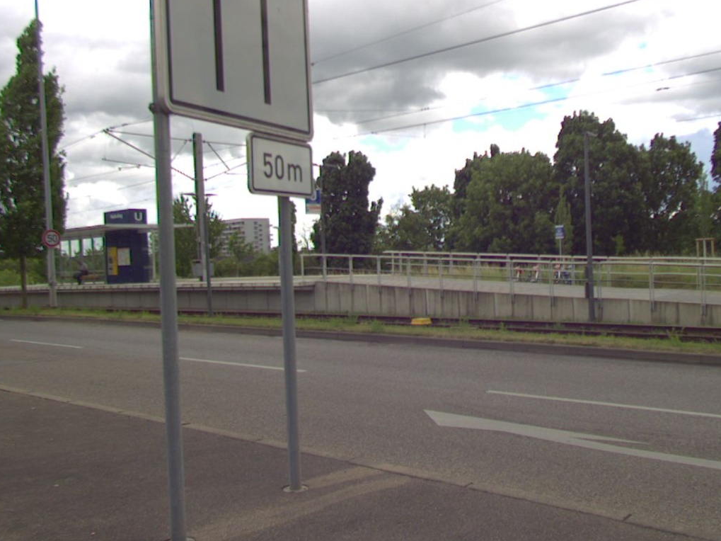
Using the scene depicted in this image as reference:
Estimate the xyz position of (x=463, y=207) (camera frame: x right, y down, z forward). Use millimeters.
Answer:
(7395, -4379, 49548)

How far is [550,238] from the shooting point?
138ft

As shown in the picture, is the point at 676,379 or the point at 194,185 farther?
the point at 194,185

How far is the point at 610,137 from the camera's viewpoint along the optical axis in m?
44.4

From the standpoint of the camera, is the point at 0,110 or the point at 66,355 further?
the point at 0,110

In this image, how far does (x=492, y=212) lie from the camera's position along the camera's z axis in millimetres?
42580

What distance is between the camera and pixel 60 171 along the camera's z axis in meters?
27.8

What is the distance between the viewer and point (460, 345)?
40.2 feet

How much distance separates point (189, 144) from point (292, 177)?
28602 mm

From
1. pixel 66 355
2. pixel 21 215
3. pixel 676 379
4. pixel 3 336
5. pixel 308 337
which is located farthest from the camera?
pixel 21 215

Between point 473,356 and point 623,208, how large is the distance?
34.0 metres

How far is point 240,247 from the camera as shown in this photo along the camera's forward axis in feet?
170

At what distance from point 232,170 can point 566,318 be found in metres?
19.4

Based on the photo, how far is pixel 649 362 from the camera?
9806 mm

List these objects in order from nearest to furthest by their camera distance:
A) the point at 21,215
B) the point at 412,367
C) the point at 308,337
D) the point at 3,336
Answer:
the point at 412,367 < the point at 308,337 < the point at 3,336 < the point at 21,215

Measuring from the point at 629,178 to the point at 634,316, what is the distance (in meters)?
27.8

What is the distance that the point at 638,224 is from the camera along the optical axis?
42591 millimetres

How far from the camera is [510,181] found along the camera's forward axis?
4327cm

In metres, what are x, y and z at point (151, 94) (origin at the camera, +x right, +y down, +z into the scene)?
(-0.98, -0.81, 3.41)

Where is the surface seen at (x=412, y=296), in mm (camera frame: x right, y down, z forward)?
(1616, 763, 21535)

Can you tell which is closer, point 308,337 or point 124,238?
point 308,337

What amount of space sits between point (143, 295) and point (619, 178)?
2794cm

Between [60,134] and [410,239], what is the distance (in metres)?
20.5
